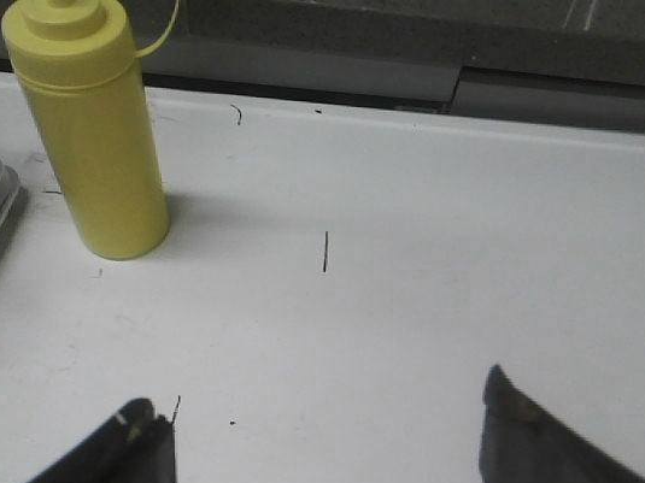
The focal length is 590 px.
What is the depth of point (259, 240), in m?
0.434
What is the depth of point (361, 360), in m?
0.383
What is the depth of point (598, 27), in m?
0.459
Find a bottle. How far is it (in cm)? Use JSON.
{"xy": [72, 53], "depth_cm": 28.3}
